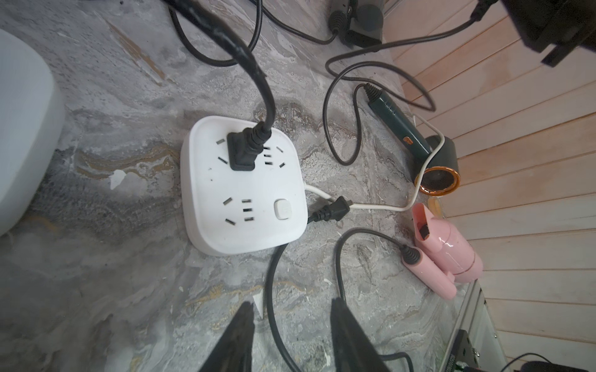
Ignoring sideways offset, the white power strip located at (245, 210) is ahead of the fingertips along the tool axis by 6.5 centimeters.
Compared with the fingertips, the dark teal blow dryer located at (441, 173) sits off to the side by 28.7 centimeters right.
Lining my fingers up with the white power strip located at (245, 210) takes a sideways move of 3.4 centimeters left.
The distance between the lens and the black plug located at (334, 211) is 22.5 centimeters.
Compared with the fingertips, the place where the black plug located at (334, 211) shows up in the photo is higher.
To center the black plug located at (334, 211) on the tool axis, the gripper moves 4.5 centimeters right and 3.3 centimeters down.
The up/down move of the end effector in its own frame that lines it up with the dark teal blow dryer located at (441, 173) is 6.6 centimeters down.
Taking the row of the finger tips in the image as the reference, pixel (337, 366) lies below it.
